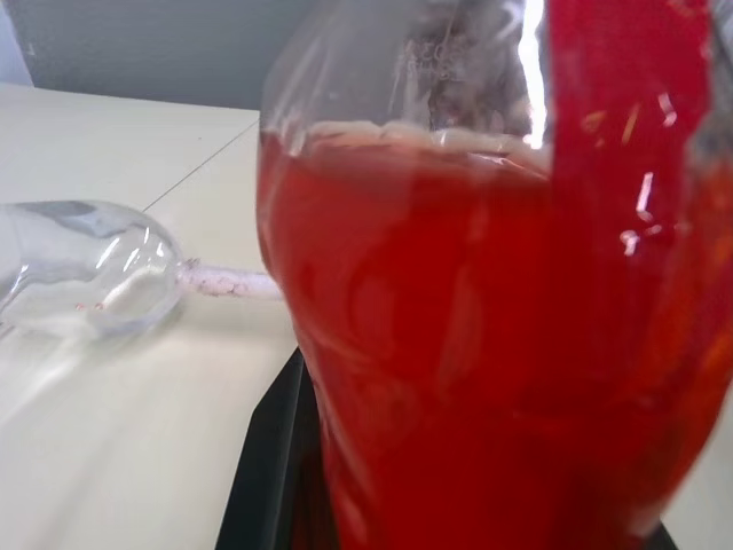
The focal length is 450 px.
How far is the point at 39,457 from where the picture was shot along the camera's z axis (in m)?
0.176

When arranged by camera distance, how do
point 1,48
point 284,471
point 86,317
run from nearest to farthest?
point 284,471
point 86,317
point 1,48

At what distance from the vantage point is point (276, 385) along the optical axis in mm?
79

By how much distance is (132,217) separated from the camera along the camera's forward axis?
0.204 meters

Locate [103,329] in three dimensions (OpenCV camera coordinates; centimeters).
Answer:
(-12.1, 2.4, 20.5)

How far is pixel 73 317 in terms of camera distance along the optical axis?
201 millimetres

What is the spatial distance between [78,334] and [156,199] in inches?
6.61

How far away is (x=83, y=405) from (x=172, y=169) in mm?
258

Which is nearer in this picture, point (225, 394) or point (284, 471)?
point (284, 471)

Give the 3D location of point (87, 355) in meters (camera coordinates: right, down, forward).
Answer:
(-0.136, 0.038, 0.218)

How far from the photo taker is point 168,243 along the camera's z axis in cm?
20.4

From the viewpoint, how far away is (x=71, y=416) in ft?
0.628

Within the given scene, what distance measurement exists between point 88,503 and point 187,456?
36mm

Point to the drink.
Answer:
[480, 344]

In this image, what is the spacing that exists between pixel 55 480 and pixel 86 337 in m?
0.078

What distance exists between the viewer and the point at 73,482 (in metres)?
0.169

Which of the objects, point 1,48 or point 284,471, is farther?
point 1,48

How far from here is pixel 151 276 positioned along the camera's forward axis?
0.203m
